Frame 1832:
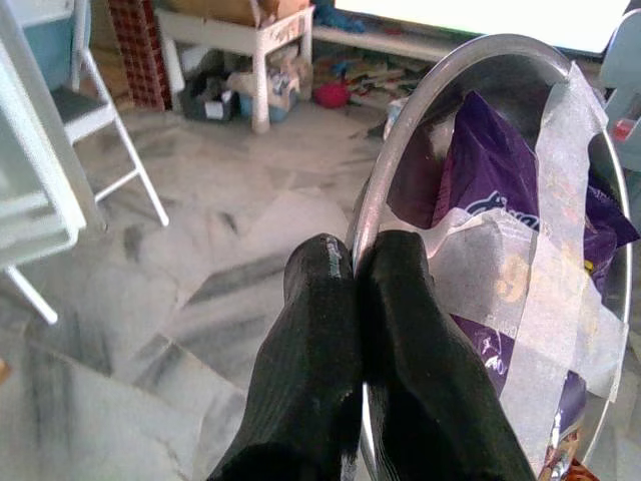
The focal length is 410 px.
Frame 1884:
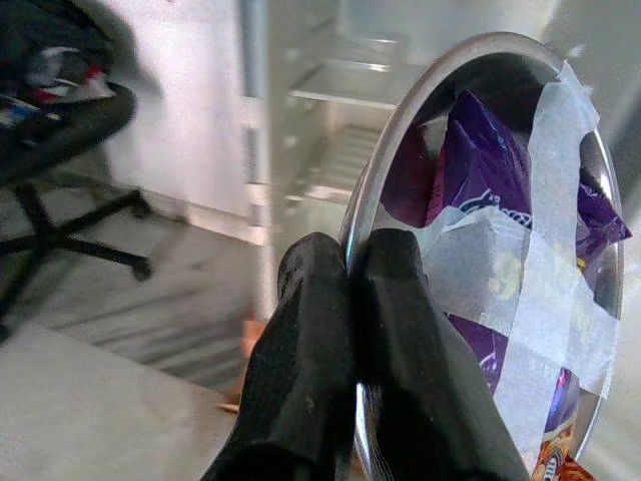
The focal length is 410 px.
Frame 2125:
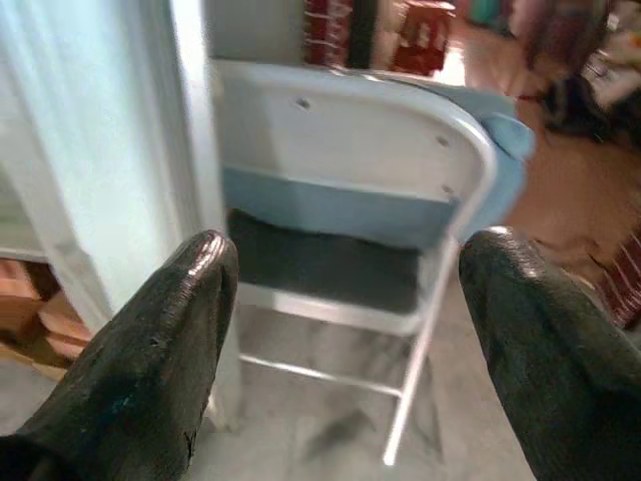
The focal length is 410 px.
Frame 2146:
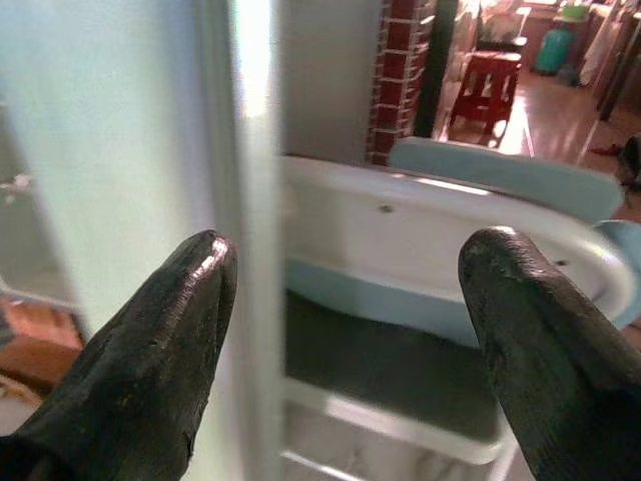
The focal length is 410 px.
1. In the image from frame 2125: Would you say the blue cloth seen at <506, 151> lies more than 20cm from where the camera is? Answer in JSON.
{"estimate": true}
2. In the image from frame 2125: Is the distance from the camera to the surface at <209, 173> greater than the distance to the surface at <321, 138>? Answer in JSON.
{"estimate": false}
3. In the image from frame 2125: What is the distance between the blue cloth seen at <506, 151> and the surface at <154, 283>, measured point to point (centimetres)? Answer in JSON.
{"estimate_cm": 44.5}
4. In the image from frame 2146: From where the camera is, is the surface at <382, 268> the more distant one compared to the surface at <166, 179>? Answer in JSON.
{"estimate": true}
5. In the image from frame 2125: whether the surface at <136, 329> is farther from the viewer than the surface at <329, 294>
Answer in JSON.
{"estimate": false}
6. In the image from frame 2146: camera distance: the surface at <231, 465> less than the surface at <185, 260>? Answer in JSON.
{"estimate": false}
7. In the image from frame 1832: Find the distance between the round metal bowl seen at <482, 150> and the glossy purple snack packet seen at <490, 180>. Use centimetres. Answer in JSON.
{"estimate_cm": 0.9}
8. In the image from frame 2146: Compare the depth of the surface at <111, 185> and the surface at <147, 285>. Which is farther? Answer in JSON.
{"estimate": "surface at <111, 185>"}
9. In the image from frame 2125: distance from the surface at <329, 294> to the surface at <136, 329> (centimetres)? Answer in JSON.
{"estimate_cm": 58.6}
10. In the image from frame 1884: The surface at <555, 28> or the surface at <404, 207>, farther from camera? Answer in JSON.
{"estimate": "surface at <555, 28>"}
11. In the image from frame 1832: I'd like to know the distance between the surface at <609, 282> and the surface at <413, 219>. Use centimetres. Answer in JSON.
{"estimate_cm": 13.0}
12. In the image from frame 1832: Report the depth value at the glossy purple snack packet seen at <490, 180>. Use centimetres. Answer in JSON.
{"estimate_cm": 12.0}
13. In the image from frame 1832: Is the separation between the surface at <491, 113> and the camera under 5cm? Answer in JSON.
{"estimate": false}
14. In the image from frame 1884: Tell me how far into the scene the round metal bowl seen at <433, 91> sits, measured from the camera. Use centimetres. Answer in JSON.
{"estimate_cm": 11.2}
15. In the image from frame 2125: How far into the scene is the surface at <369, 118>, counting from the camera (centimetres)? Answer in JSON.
{"estimate_cm": 42.3}
